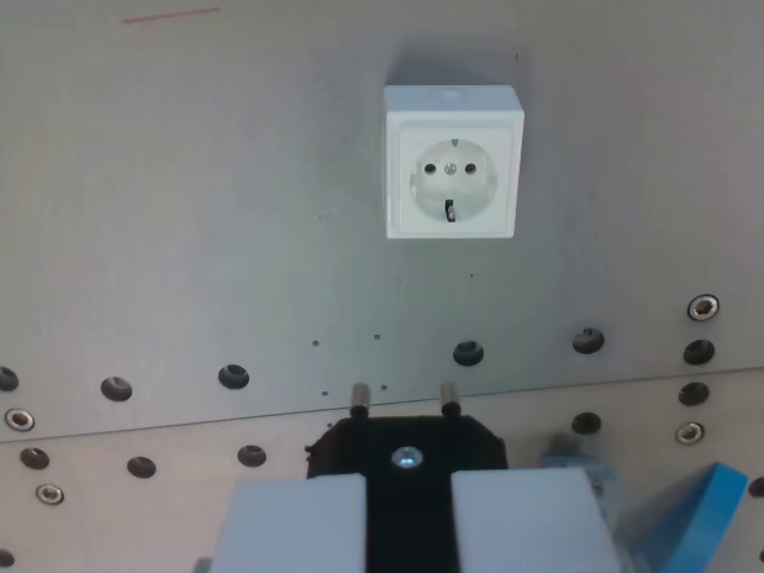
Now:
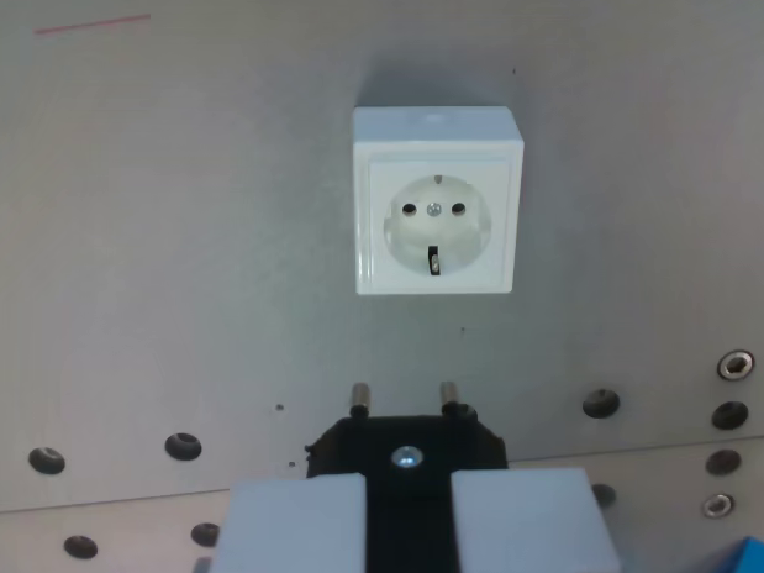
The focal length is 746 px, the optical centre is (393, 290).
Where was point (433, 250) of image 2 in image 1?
[449, 202]
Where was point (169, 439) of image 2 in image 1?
[221, 370]
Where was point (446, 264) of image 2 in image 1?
[460, 213]
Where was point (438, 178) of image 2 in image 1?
[455, 141]
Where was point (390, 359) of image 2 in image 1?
[410, 302]
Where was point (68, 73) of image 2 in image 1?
[149, 56]
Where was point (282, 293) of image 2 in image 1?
[320, 243]
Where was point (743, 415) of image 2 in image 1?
[710, 352]
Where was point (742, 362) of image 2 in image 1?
[709, 305]
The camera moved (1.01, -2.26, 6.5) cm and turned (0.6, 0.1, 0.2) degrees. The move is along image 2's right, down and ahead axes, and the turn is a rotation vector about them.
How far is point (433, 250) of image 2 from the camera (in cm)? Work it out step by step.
In image 1: (449, 202)
Lens distortion: small
With the camera's turn undone = (449, 202) rotated by (-0.6, -0.1, -0.2) degrees = (447, 210)
Shift in y = 210 - 250 = -40 px
Pixels from centre = 210 - 290 = -80 px
Depth = (focal length * move down - pixels from centre * move ahead) / shift = (746 * (-2.26) - (-80) * 6.5) / (-40) = (-1685.96 - (-520)) / (-40) = -1165.96 / (-40) = 29.1 cm
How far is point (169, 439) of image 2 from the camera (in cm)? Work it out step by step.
In image 1: (221, 370)
Lens distortion: small
With the camera's turn undone = (221, 370) rotated by (-0.6, -0.1, -0.2) degrees = (220, 379)
Shift in y = 379 - 439 = -60 px
Pixels from centre = 379 - 290 = 89 px
Depth = (focal length * move down - pixels from centre * move ahead) / shift = (746 * (-2.26) - 89 * 6.5) / (-60) = (-1685.96 - 578.5) / (-60) = -2264.46 / (-60) = 37.7 cm
